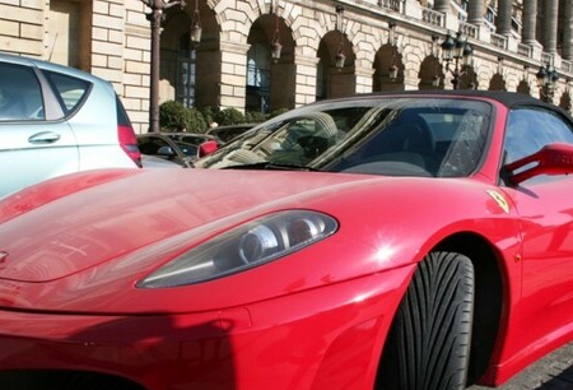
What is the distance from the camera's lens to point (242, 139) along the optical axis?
363cm

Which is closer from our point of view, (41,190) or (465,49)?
(41,190)

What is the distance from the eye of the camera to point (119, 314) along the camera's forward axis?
178 cm

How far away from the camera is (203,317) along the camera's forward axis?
5.68 feet

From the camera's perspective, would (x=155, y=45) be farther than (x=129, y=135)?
Yes

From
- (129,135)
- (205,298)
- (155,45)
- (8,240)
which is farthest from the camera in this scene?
(155,45)

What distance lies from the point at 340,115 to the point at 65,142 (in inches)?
97.5

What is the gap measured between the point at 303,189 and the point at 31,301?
2.96 feet

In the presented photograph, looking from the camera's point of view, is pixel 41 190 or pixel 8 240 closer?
pixel 8 240

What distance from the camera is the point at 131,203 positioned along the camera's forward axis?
2.57 metres

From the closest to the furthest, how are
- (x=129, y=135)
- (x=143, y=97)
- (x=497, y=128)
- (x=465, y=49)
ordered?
(x=497, y=128)
(x=129, y=135)
(x=143, y=97)
(x=465, y=49)

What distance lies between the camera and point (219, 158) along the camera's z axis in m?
3.42

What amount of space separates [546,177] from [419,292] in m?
1.17

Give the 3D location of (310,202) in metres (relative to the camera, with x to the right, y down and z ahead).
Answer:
(0.07, 0.02, 2.17)

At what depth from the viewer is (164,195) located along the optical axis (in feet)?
8.53

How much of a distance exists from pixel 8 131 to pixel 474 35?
38.9 meters

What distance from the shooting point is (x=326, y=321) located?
1802 mm

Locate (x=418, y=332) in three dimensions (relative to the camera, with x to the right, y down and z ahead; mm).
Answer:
(365, 379, 2058)

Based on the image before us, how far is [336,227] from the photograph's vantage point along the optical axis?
6.63 ft

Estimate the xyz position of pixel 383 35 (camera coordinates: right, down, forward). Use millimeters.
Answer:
(4322, -7082, 33286)

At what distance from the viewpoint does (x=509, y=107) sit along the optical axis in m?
3.14

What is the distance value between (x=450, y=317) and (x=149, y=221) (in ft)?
3.13

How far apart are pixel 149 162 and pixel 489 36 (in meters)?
37.9
